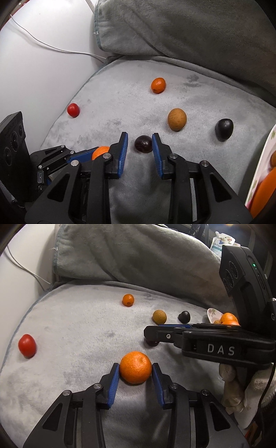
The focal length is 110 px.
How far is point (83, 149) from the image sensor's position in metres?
0.162

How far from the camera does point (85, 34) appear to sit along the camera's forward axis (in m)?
0.233

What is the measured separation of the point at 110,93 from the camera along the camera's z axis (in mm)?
222

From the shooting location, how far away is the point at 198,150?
0.106 metres

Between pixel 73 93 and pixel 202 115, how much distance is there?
1.118 feet

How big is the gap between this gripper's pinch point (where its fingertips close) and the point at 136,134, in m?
0.020

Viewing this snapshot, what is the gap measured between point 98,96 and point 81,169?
0.629ft

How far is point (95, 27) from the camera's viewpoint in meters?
0.211

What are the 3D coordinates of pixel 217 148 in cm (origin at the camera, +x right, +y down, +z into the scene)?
(9.6, 4.8, 9.6)

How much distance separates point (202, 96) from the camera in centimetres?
14.2

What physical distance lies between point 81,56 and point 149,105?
0.864 ft

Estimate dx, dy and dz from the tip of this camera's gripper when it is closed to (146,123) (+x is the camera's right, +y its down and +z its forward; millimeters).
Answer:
(11, -14, 23)

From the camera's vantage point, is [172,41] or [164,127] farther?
[172,41]

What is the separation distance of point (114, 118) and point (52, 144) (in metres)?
0.201

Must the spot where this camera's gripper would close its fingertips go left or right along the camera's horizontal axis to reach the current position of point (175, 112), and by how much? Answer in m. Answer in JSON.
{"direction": "right", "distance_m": 0.044}

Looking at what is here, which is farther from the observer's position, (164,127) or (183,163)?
(164,127)

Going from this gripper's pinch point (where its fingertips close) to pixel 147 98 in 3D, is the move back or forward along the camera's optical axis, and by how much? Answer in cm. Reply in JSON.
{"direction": "forward", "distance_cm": 4.9}

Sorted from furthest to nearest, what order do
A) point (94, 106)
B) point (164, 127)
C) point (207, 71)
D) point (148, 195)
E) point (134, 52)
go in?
point (134, 52) > point (94, 106) > point (207, 71) > point (164, 127) > point (148, 195)

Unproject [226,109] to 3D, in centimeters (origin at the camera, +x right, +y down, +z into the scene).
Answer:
(12.7, 0.1, 11.5)

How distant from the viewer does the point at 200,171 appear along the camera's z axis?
5.8 cm

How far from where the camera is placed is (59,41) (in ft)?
0.613

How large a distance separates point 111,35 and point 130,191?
32.7cm

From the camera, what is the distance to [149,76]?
0.209 meters

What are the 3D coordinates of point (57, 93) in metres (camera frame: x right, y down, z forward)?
(-0.243, -0.047, 0.247)

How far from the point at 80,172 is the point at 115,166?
28 mm

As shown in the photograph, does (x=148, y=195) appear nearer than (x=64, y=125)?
Yes

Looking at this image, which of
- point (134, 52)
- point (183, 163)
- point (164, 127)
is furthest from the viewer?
point (134, 52)
